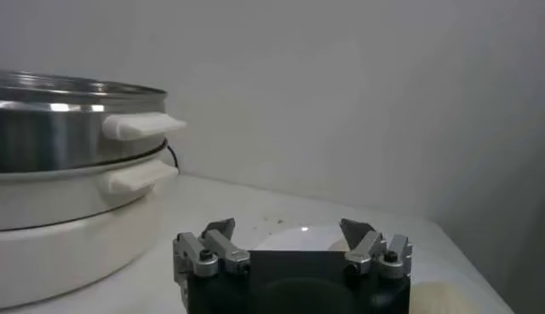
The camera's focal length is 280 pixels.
(1) How far off is the spot at pixel <243, 69> from whoever took this picture?
Solution: approx. 63.5 centimeters
(2) Estimate the distance between the camera and the spot at pixel <247, 200>.
Solution: approx. 57.5 centimeters
(3) Quick one: depth of the spot at pixel <256, 125>?
Solution: approx. 65.7 centimeters
(4) So how far is the spot at pixel <256, 125> from the spot at pixel <243, 69>?
Solution: approx. 12.9 centimeters
(5) What depth does the camera see the spot at pixel <413, 137> at?
Solution: approx. 56.8 centimeters
(6) Camera distance of the spot at pixel <334, 137>?
Solution: approx. 61.3 centimeters
(7) The spot at pixel <334, 137> from the spot at pixel <247, 200>, distance?
Solution: approx. 23.1 centimeters
(8) Could you estimate how far the spot at pixel <180, 139> is from the camera?
Solution: approx. 72.5 centimeters
